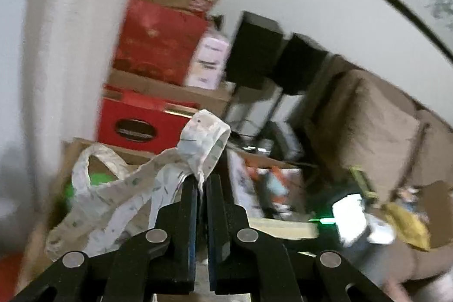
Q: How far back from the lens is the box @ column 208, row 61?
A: About 76.8cm from the camera.
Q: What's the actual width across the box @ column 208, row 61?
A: My estimate is 9.9cm.
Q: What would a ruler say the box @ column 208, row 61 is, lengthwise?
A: Maybe 17.8cm.
